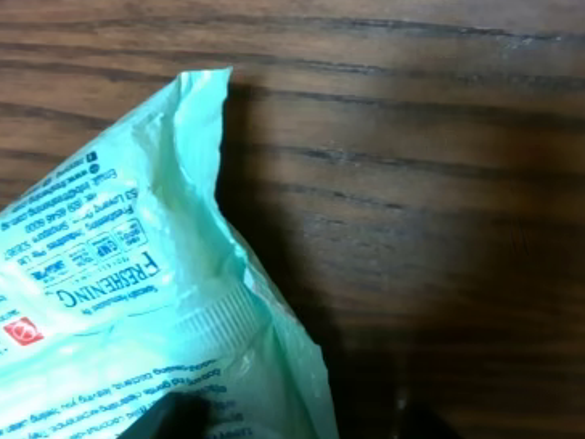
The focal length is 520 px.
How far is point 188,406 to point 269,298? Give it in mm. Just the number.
24
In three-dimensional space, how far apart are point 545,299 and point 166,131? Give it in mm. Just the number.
69
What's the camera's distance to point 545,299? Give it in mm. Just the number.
87
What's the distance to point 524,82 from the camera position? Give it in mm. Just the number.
82
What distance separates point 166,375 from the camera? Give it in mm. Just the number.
91
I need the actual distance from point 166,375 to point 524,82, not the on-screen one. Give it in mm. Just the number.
77
